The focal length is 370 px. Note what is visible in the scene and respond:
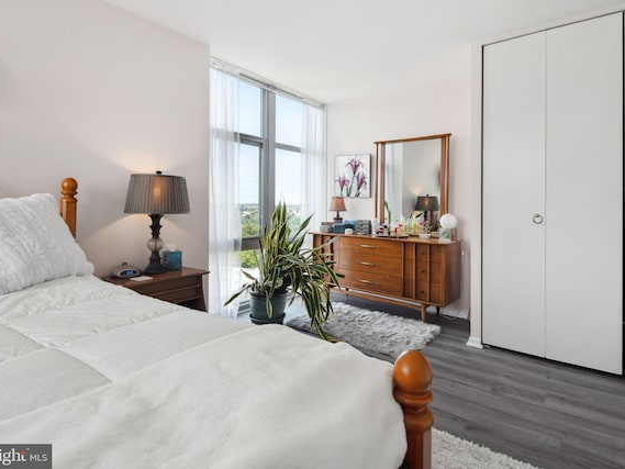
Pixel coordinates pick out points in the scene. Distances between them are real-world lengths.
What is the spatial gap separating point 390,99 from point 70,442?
174 inches

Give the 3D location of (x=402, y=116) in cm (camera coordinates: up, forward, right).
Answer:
(137, 423, 106)

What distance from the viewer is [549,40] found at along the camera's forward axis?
2617 millimetres

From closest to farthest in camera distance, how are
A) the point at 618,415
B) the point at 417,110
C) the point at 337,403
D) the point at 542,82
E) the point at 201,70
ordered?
the point at 337,403, the point at 618,415, the point at 542,82, the point at 201,70, the point at 417,110

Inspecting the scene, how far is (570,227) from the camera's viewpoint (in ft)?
8.38

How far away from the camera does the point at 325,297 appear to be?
9.53 feet

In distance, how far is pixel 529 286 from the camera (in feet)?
8.96

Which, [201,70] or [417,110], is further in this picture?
[417,110]

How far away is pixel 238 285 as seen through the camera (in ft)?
12.6

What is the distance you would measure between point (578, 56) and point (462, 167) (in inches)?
55.6

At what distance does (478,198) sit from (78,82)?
2995 millimetres

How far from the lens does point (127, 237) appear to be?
2757 millimetres

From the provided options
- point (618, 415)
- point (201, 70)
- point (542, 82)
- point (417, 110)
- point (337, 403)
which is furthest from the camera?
point (417, 110)

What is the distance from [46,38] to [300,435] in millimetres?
2777

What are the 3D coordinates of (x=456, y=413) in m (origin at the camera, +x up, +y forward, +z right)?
(-1.00, 2.02, 0.81)

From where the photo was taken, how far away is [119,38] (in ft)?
8.63

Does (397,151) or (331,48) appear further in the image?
(397,151)

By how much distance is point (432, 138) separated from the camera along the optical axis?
3.93 metres

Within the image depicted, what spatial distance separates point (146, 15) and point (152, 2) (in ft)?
0.66

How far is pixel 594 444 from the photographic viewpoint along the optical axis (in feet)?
5.68

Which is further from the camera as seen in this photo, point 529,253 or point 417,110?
point 417,110

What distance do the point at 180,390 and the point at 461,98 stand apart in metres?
3.93

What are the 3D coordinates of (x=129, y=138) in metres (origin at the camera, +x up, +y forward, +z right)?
(0.69, 2.72, -1.33)
